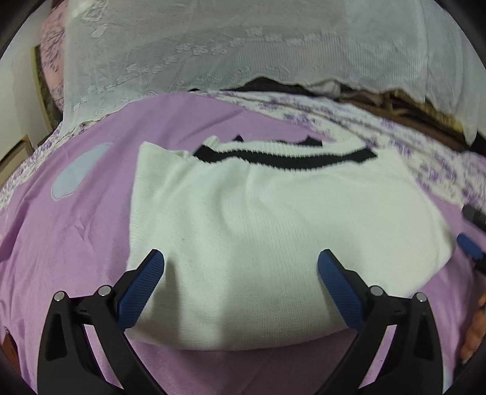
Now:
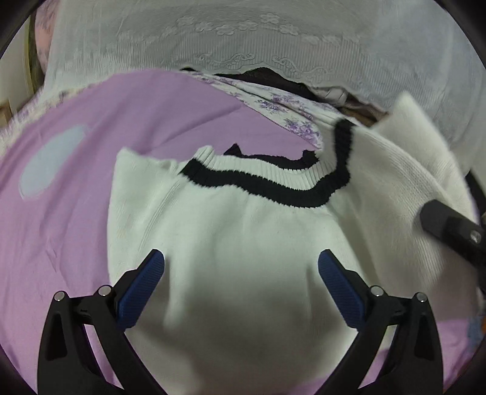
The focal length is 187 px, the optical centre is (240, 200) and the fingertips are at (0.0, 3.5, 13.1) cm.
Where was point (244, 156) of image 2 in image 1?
[246, 141]
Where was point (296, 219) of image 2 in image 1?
[295, 180]
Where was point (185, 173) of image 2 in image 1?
[196, 155]
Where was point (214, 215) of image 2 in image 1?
[221, 181]
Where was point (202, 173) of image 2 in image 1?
[210, 154]
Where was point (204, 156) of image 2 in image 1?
[211, 142]
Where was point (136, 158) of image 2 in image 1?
[156, 147]
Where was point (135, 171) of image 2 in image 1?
[155, 157]
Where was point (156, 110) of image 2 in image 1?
[169, 122]
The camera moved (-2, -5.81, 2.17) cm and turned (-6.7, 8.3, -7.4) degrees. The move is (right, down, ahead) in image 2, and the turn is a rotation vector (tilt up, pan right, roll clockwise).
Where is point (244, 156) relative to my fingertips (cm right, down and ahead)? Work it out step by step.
In image 1: (246, 141)
Lens distortion: small
Without the rotation = (246, 141) rotated by (6.7, -8.3, 7.4) degrees = (228, 115)
Parallax in y = 115 - 156 = -41 px
Pixels from centre = 115 - 200 = -85 px
Depth = (focal length * move down - pixels from centre * move ahead) / parallax = (187 * (-5.81) - (-85) * 2.17) / (-41) = (-1086.47 - (-184.45)) / (-41) = -902.02 / (-41) = 22.0 cm
Right of the camera = (x - centre x) * depth / focal length = (244 - 240) * 22.0 / 187 = 0.5 cm
Down from the camera = (y - centre y) * depth / focal length = (156 - 200) * 22.0 / 187 = -5.2 cm
From the fingertips = (right, down, depth) - fingertips = (0.5, -5.2, 22.0) - (0.0, 3.5, 13.1) = (0.5, -8.7, 8.9) cm
Between the fingers? no
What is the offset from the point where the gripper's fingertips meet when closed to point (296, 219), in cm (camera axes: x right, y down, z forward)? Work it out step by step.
In image 1: (295, 180)
Lens distortion: small
Without the rotation = (295, 180) rotated by (6.7, -8.3, 7.4) degrees = (271, 164)
Parallax in y = 164 - 219 = -55 px
Pixels from centre = 164 - 200 = -36 px
Depth = (focal length * move down - pixels from centre * move ahead) / parallax = (187 * (-5.81) - (-36) * 2.17) / (-55) = (-1086.47 - (-78.12)) / (-55) = -1008.35 / (-55) = 18.3 cm
Right of the camera ≈ 5.7 cm
Down from the camera ≈ 2.0 cm
From the fingertips = (right, down, depth) - fingertips = (5.7, 2.0, 18.3) - (0.0, 3.5, 13.1) = (5.7, -1.5, 5.2) cm
Between the fingers? no
